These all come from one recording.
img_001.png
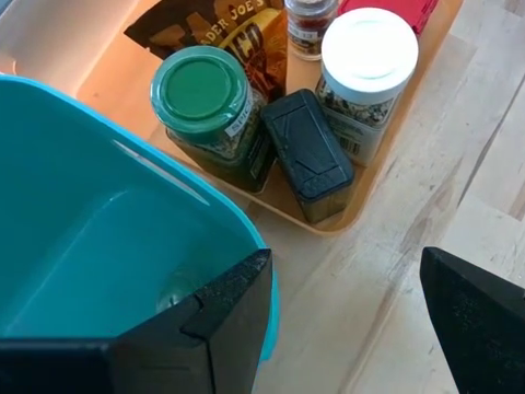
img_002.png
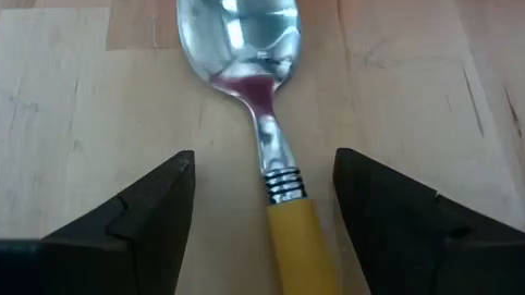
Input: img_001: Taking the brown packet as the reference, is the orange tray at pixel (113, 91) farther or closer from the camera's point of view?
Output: farther
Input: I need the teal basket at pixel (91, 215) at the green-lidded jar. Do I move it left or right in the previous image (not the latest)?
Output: right
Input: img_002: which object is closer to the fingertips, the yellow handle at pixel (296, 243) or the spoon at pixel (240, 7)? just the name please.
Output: yellow handle
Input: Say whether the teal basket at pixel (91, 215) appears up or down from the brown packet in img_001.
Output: down
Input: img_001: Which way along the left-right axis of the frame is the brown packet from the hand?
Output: left
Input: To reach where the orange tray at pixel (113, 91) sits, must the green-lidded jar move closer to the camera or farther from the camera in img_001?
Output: farther
